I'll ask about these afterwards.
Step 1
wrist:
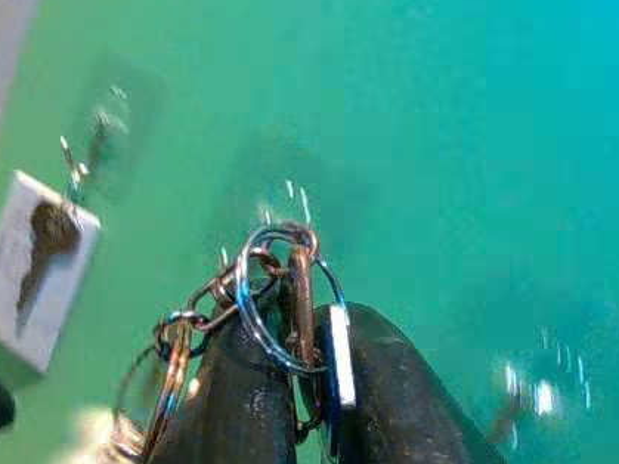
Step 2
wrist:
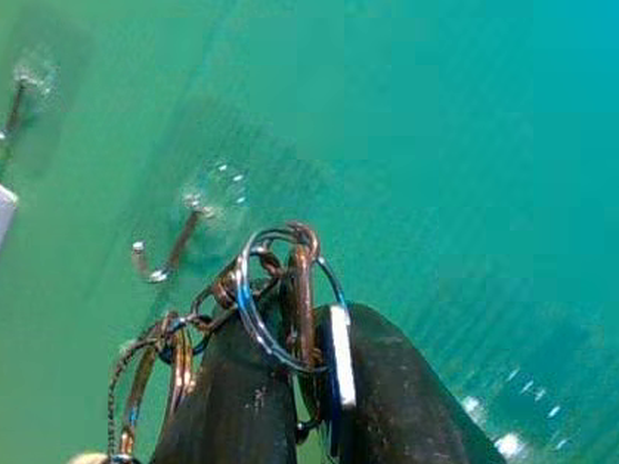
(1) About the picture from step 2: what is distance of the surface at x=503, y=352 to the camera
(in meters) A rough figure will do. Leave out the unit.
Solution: 0.13
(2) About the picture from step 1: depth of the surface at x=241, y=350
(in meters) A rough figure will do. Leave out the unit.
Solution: 0.08
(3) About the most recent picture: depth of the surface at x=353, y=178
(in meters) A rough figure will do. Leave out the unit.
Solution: 0.15
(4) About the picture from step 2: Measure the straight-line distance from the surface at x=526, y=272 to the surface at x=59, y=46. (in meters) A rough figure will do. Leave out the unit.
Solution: 0.18
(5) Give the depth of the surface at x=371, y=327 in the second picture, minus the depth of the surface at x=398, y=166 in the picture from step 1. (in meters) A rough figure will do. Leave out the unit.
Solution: -0.10
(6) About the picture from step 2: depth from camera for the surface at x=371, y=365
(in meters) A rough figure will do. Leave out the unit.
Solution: 0.08
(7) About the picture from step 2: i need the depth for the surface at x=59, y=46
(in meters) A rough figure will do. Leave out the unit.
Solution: 0.22
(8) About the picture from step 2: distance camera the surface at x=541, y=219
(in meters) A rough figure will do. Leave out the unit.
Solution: 0.13
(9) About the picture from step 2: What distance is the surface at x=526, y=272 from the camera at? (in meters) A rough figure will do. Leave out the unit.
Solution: 0.13
